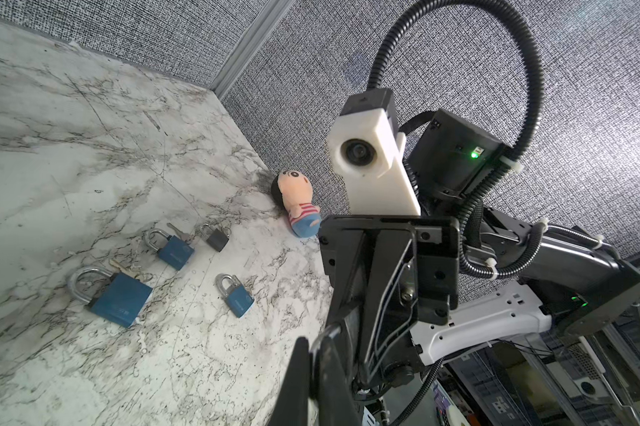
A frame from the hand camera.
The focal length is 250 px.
### If something were placed exactly halfway between the large blue padlock at (119, 304) and the small black padlock at (218, 237), would it appear to the left of the large blue padlock at (119, 304)?
1) no
2) yes
1

### Is the gripper's horizontal pixel coordinate larger or smaller than the small black padlock at (218, 237)'s, when x is measured from the right edge of the camera image?
1) smaller
2) larger
1

### From the viewpoint of someone standing in front of the camera but facing away from the lens, on which side, right or left, does the large blue padlock at (119, 304) sit relative to the small blue padlock at (238, 298)?
1) left
2) right
1

### After exchanging the positions of the large blue padlock at (119, 304) and the small blue padlock at (238, 298), would the camera see the small blue padlock at (238, 298) as the nearer of the two?
1) no
2) yes
2

### After exchanging the positions of the small black padlock at (218, 237) and the large blue padlock at (119, 304), would the camera see the large blue padlock at (119, 304) as the nearer of the two?
1) yes
2) no
2

